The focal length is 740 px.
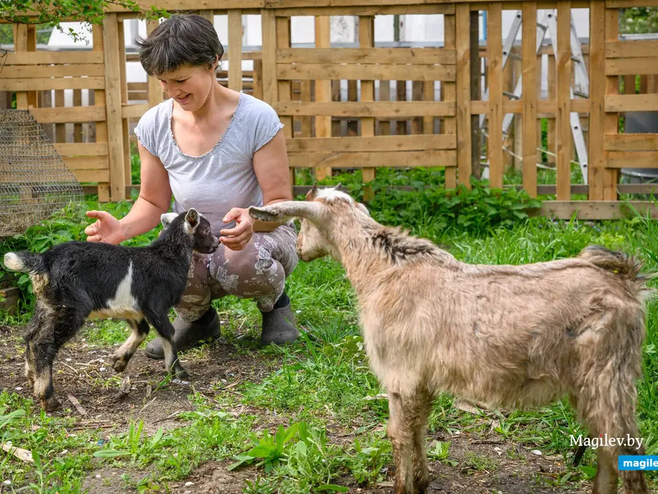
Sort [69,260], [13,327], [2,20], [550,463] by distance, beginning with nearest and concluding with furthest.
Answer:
[550,463] < [69,260] < [13,327] < [2,20]

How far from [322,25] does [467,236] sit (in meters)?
5.49

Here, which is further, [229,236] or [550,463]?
[229,236]

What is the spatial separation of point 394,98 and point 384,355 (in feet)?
30.2

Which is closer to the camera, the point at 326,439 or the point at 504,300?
the point at 504,300

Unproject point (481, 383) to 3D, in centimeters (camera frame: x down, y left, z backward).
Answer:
(50, -55, -270)

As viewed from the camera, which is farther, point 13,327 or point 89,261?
point 13,327

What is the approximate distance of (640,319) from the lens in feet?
8.62

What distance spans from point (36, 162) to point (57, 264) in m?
2.87

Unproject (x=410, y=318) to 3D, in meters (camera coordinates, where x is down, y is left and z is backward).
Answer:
(0.27, -0.31, -2.82)

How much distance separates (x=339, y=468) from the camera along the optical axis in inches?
130

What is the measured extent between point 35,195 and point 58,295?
9.10 feet

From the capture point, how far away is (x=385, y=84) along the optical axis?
10.2m

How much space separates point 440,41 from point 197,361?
10.2 m

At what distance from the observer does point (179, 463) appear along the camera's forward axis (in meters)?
3.27

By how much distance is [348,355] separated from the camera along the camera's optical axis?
14.3ft

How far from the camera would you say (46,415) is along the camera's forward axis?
3.88 m

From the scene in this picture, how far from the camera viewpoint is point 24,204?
613 cm

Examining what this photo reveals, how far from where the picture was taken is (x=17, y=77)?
770 centimetres

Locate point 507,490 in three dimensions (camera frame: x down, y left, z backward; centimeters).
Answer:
(105, -77, -319)

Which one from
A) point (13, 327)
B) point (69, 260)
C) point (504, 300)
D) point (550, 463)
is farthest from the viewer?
point (13, 327)

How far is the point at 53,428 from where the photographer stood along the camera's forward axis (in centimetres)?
374

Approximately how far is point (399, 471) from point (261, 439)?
70 cm
